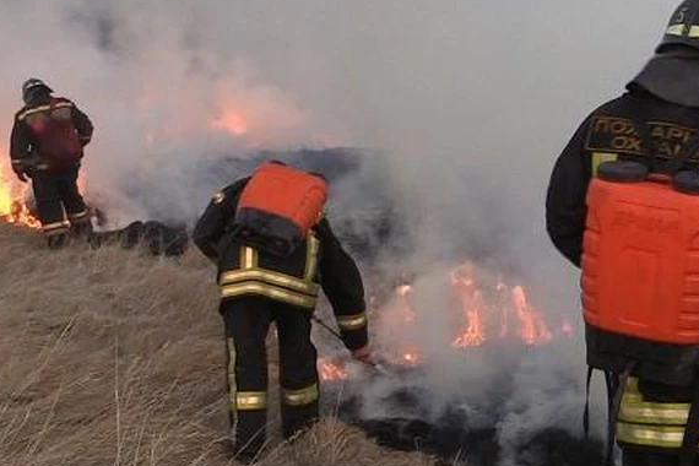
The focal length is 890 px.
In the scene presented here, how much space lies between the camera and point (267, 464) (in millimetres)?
3659

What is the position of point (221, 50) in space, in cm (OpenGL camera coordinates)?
(-169, 240, -1201)

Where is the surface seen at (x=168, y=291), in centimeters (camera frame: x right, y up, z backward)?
(-131, -42, -649)

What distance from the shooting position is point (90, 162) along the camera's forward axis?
11.5 meters

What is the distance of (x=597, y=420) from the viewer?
14.2 feet

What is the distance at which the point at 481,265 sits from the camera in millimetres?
6315

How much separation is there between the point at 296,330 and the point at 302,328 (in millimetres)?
30

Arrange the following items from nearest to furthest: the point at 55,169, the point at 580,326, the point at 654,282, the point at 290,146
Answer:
the point at 654,282
the point at 580,326
the point at 55,169
the point at 290,146

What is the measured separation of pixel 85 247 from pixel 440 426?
14.7 ft

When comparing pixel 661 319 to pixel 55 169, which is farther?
pixel 55 169

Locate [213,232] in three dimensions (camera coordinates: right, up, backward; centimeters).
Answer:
(-60, 0, -401)

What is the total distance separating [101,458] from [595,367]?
2.04 m

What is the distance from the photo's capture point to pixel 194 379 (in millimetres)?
4734

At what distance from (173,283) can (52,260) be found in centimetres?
139

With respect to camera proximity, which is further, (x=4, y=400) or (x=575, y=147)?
(x=4, y=400)

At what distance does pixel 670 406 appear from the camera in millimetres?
2228

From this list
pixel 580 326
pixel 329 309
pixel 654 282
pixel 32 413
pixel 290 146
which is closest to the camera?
pixel 654 282

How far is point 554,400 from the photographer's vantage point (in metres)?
4.70

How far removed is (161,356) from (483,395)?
1797 mm

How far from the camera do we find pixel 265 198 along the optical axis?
378 centimetres

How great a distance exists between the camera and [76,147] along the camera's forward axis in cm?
838

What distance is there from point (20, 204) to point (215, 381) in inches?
235
